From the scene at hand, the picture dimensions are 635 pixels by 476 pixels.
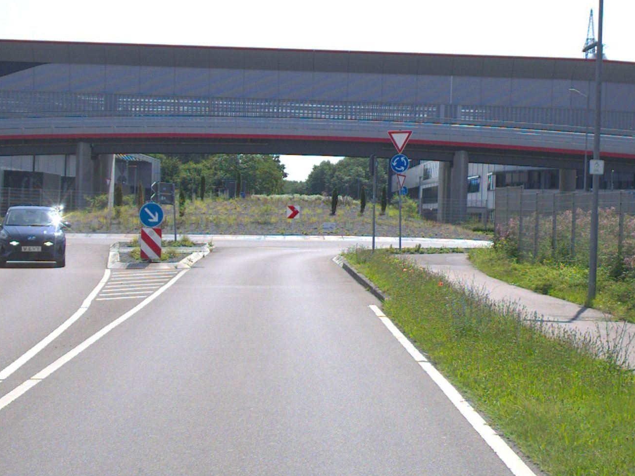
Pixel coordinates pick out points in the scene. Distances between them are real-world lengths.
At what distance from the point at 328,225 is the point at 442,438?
58.0 m

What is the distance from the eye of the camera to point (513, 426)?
453 inches

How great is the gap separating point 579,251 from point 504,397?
25.9 m

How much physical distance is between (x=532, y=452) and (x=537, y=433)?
17.3 inches

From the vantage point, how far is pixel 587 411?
38.2 ft

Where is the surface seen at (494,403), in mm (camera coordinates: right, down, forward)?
(1355, 1256, 12866)

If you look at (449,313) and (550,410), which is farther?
(449,313)

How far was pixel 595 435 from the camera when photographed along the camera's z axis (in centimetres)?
1054

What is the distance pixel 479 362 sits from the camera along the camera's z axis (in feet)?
50.6

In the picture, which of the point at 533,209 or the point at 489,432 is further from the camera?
the point at 533,209

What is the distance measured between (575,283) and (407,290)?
6258 millimetres

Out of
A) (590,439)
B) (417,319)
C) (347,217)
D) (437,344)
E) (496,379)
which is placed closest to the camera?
(590,439)

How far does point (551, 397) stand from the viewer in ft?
42.2

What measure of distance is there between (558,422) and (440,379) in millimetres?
3703

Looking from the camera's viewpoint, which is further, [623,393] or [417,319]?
[417,319]

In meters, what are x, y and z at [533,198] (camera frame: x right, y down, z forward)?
(5.88, -1.06, 45.62)

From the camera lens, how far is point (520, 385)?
1341cm

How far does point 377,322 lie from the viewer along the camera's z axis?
71.3 ft

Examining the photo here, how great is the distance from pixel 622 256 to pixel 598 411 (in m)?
22.1

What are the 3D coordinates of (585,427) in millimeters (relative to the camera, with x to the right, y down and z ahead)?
(1710, 1205, 10727)

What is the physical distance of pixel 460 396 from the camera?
13454 mm

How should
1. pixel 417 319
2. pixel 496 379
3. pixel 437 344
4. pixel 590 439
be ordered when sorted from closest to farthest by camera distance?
1. pixel 590 439
2. pixel 496 379
3. pixel 437 344
4. pixel 417 319

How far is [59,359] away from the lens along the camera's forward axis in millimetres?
16448
